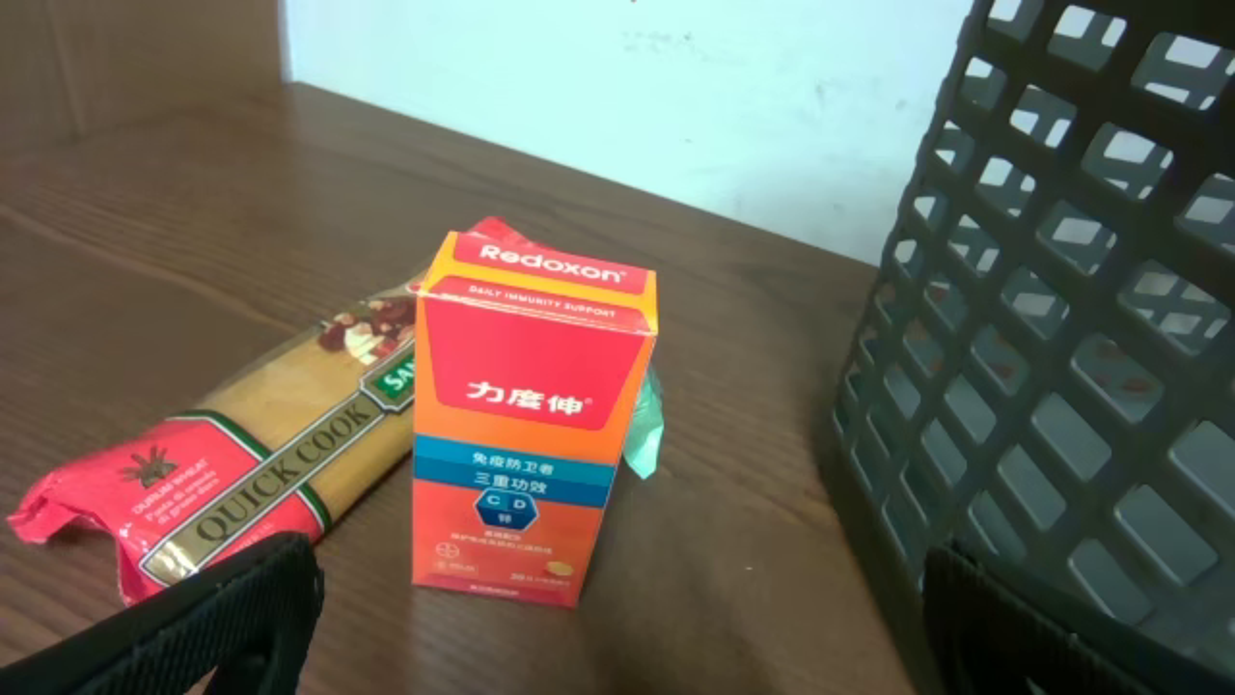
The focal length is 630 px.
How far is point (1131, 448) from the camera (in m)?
0.174
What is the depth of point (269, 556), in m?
0.084
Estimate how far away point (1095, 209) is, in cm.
18.9
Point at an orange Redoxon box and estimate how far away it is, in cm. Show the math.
Pixel: (531, 416)
Edges: (416, 403), (625, 436)
Span in pixels = √((625 - 416)² + (436 - 403)²) = 212 px
Real span ≈ 6.6 cm
Depth = focal length × real span / span in pixels = 630 × 6.6 / 212 = 19.6 cm
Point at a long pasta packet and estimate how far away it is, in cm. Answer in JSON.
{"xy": [251, 464], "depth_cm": 24.6}
